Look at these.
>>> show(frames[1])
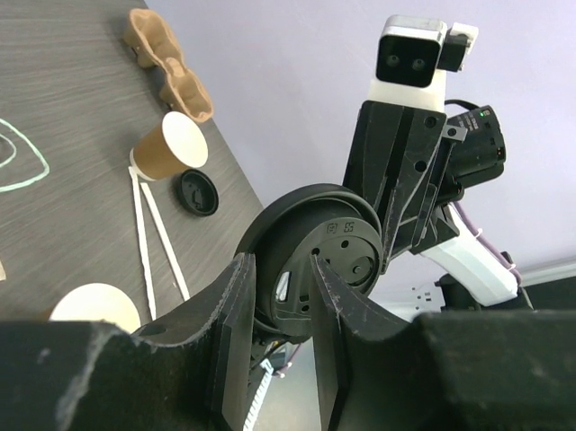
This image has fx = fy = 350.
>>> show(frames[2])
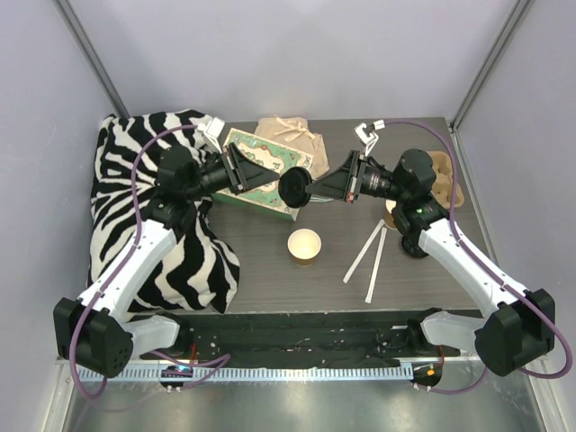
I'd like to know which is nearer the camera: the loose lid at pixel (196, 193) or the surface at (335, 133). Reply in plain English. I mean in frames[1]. That's the loose lid at pixel (196, 193).
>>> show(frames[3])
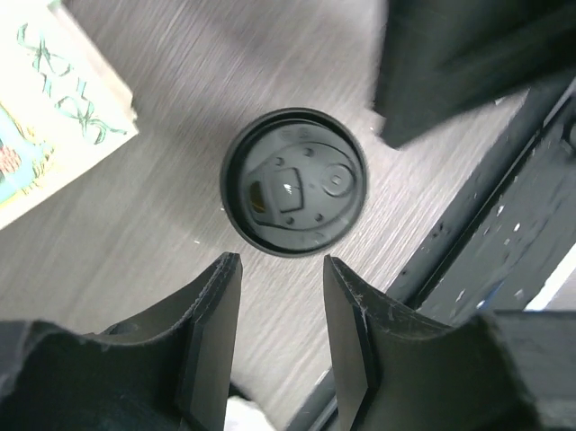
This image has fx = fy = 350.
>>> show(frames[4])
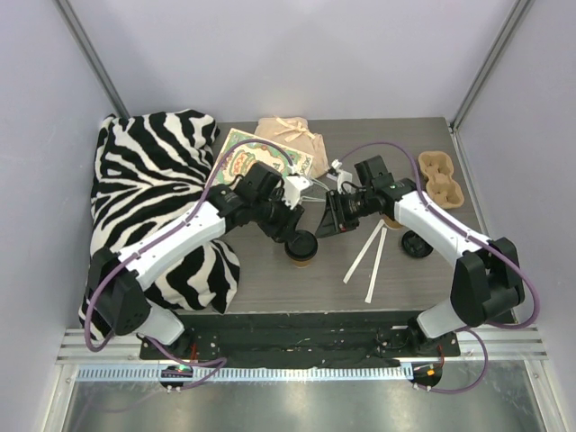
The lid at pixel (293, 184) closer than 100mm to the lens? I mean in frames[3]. no
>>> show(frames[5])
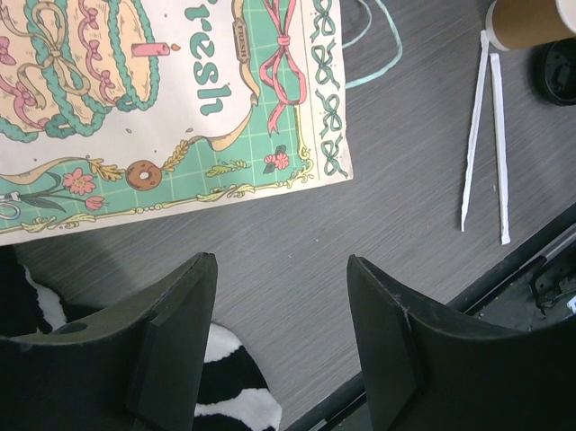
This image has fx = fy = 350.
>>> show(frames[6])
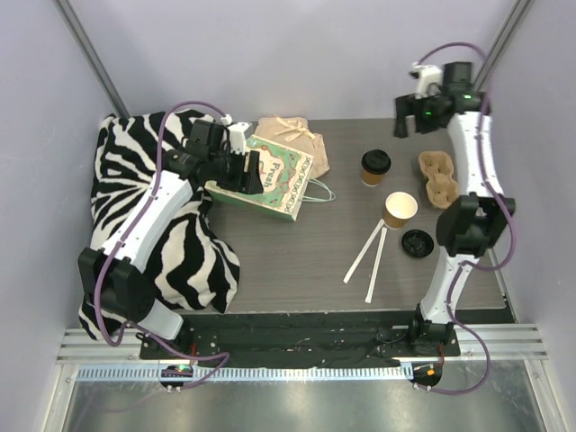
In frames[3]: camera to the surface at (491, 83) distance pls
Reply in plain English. Around 117mm.
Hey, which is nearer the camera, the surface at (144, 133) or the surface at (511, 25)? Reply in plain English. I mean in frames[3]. That would be the surface at (511, 25).
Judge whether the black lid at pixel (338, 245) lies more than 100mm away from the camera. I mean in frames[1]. yes
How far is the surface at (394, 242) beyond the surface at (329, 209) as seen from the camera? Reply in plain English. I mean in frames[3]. It's 128mm deeper.
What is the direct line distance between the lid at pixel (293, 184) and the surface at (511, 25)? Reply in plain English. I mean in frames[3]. roughly 119mm
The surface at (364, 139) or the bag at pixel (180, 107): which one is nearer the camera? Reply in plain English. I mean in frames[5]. It's the bag at pixel (180, 107).
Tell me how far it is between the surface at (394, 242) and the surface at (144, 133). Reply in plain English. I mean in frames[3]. They're about 235mm apart.
